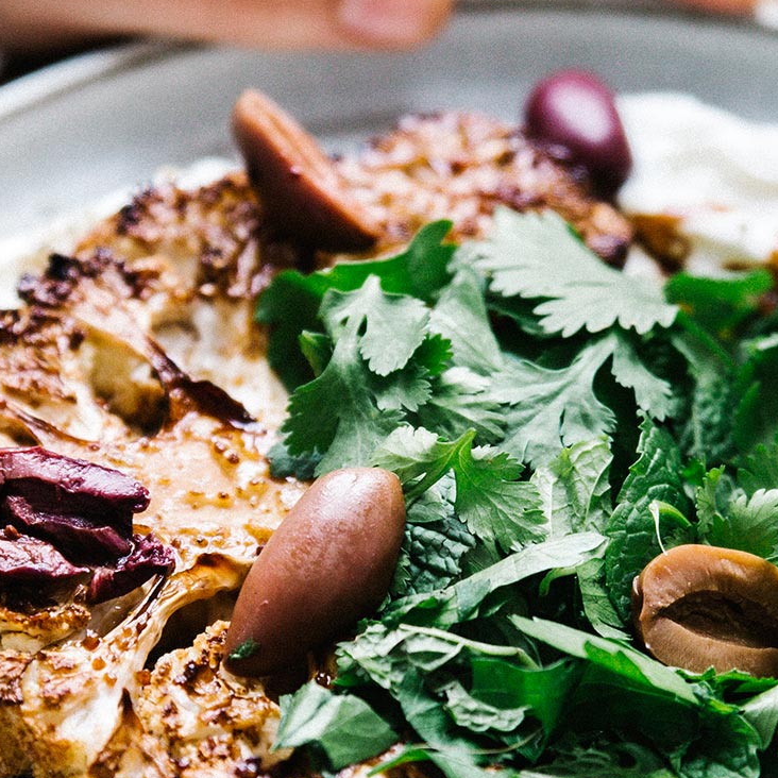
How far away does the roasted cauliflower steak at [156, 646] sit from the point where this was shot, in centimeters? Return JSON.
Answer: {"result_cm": 33}
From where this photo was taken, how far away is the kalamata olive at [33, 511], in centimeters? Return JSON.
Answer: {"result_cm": 34}
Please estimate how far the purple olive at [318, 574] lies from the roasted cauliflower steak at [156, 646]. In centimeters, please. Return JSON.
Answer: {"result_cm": 3}
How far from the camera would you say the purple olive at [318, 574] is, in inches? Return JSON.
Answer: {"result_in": 13}
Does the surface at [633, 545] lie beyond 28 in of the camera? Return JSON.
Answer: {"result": false}
